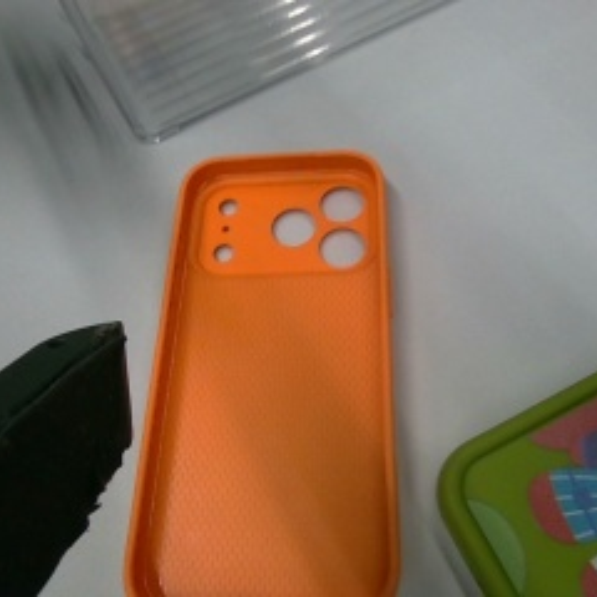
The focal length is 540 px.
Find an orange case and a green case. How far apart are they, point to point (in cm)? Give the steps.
Orange case: pixel (267, 498), depth ≈ 16.2 cm
Green case: pixel (563, 521), depth ≈ 14.3 cm
Gap in the image plane ≈ 8.1 cm
Depth gap = 16.2 − 14.3 = 1.9 cm
Distance = √(gap in the image plane² + depth gap²) = √(8.1² + 1.9²) = 8.3 cm
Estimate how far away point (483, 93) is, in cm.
22.8
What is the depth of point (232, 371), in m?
0.181
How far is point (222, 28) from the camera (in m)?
0.260
